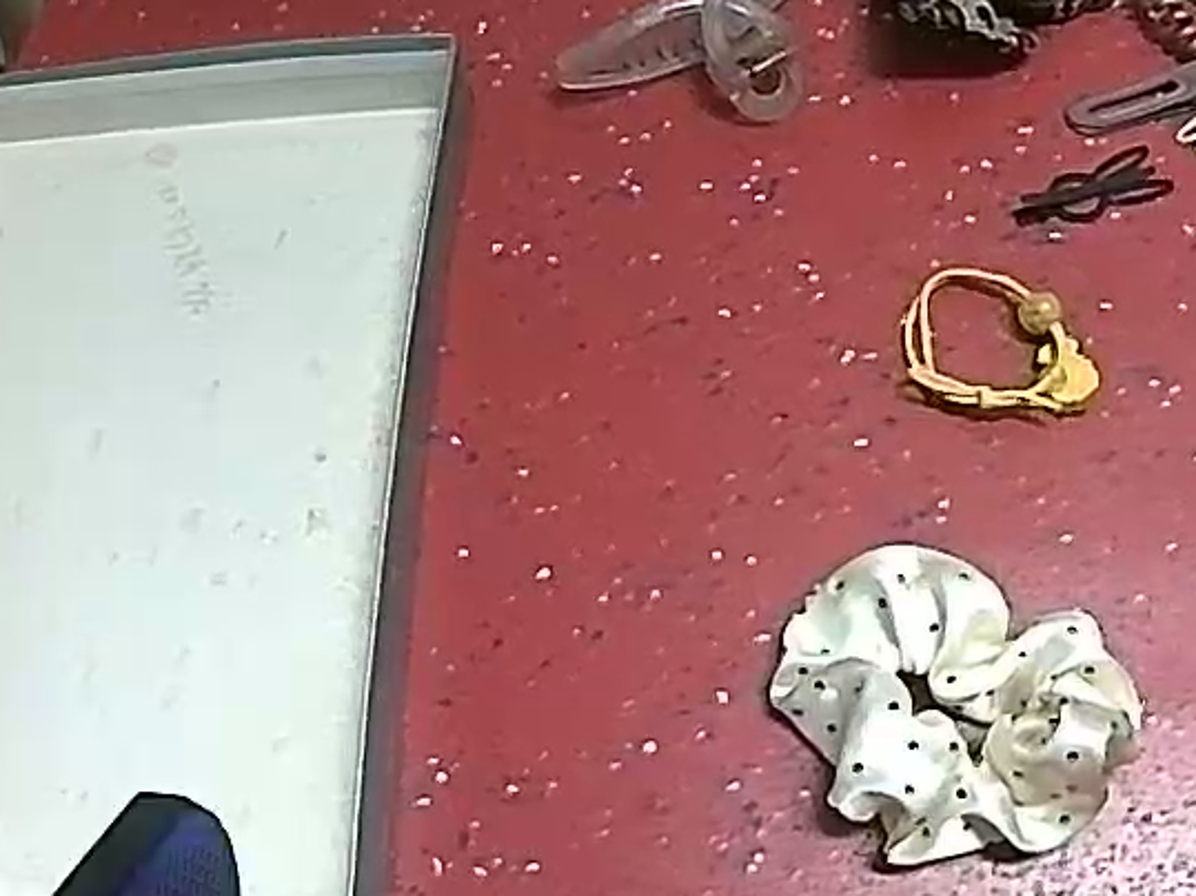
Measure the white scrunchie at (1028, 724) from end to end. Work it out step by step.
Physical size ≈ 9.0 cm
Edge pixels: (865, 554), (1045, 850)
Apparent size = √((1045 − 865)² + (850 − 554)²) = 346 px
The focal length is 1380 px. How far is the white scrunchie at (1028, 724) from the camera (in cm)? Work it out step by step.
Distance from the camera = focal length × physical size ÷ apparent size = 1380 × 9.0 ÷ 346 = 35.9 cm
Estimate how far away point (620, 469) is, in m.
0.398
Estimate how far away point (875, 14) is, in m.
0.477
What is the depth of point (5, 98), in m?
0.437
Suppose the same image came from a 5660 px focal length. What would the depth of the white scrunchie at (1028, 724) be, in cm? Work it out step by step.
Distance from the camera = focal length × physical size ÷ apparent size = 5660 × 9.0 ÷ 346 = 147.2 cm
